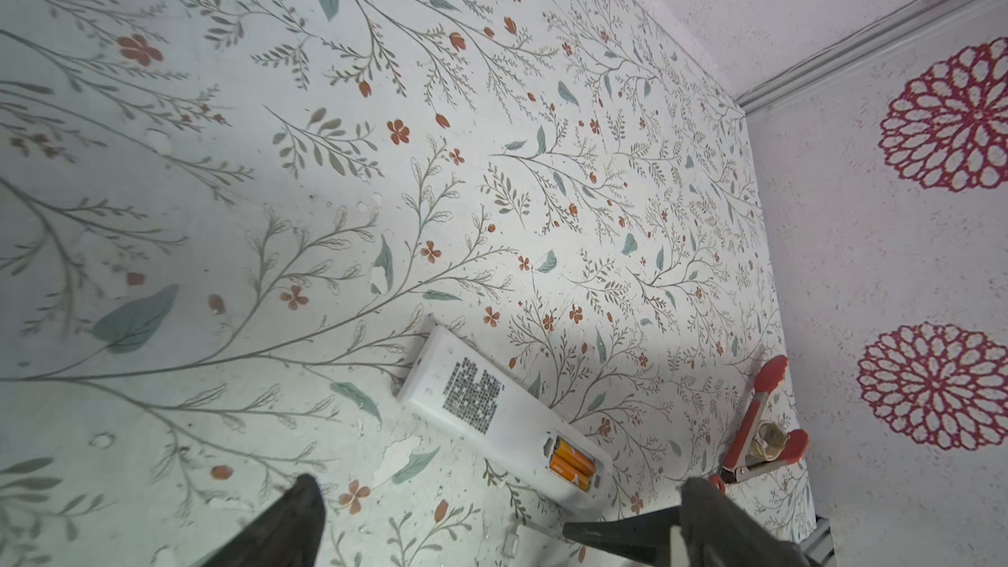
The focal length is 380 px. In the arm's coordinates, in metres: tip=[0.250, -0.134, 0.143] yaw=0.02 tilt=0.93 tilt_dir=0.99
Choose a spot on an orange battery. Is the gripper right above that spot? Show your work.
Orange battery: pixel (563, 450)
Going straight down, the gripper lands at: (344, 443)
Offset right in the image ~ 0.145 m
Offset up in the image ~ -0.015 m
Image right, in the arm's axes = (cos(yaw), sin(yaw)) = (cos(0.02), sin(0.02)) = (1.000, 0.020)
Image up, in the arm's axes = (-sin(yaw), cos(yaw)) = (-0.020, 1.000)
Move = offset right * image right + offset up * image up = 0.145 * (1.000, 0.020) + (-0.015) * (-0.020, 1.000) = (0.145, -0.012) m
New position = tip + move = (0.250, -0.134) + (0.145, -0.012) = (0.395, -0.146) m
Distance to move = sqrt(0.145**2 + (-0.012)**2) = 0.145 m
Lined up (within 0.02 m)? 0.145 >= 0.02, so no
